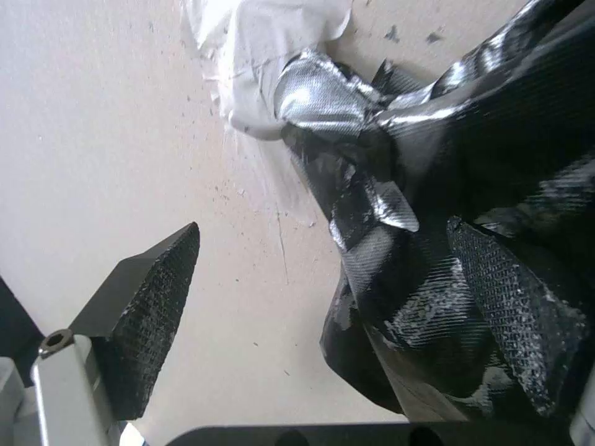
range to point <365, 160>	14 centimetres
Euclidean distance point <285, 59> to point <286, 99>	2 centimetres
line length point <365, 160> to point <397, 353>	7 centimetres
